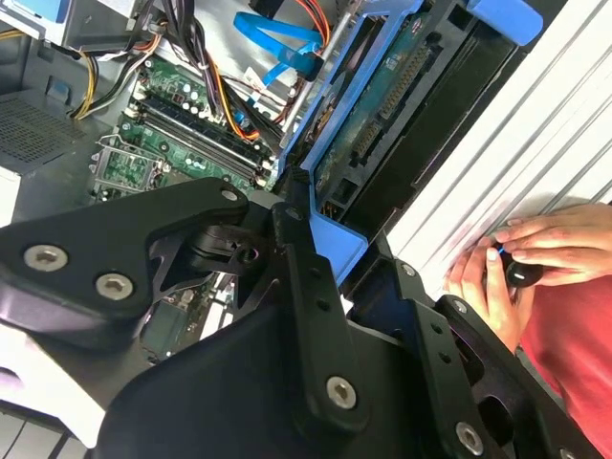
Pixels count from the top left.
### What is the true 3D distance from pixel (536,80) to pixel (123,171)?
45.8 centimetres

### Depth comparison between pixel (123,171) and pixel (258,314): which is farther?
pixel (123,171)

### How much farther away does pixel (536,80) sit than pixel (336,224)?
26.9 centimetres

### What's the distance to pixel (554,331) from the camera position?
61.8 centimetres

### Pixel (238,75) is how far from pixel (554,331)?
62.4 centimetres

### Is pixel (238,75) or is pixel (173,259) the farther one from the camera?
pixel (238,75)

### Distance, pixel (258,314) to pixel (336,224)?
5.1 centimetres

